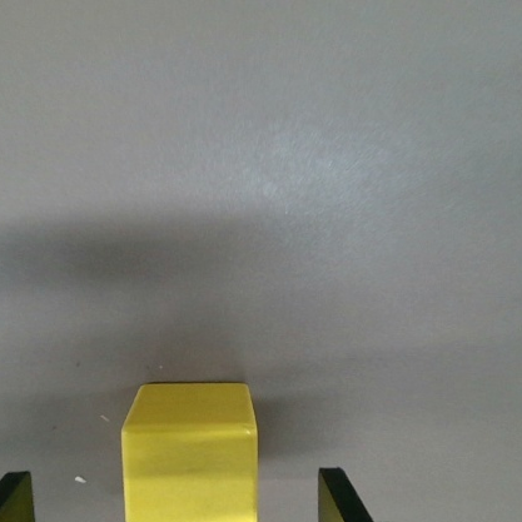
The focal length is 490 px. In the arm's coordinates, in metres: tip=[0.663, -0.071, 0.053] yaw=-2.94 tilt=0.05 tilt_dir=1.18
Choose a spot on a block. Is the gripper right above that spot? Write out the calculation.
Block: pixel (187, 465)
Going straight down, the gripper lands at: (179, 458)
Gap right in the picture ≈ 0.003 m
Gap up in the picture ≈ -0.003 m
Picture right, in the arm's axes = (cos(yaw), sin(yaw)) = (cos(-2.94), sin(-2.94)) = (-0.980, -0.200)
Picture up, in the arm's axes = (-sin(yaw), cos(yaw)) = (0.200, -0.980)
Move = gap right × picture right + gap up × picture up = 0.003 × (-0.980, -0.200) + (-0.003) × (0.200, -0.980) = (-0.004, 0.002) m
Target = tip + move = (0.663, -0.071) + (-0.004, 0.002) = (0.659, -0.069) m
Length of the move = √((-0.004)² + 0.002²) = 0.004 m
Lined up (within 0.02 m)? 0.004 < 0.02, so yes
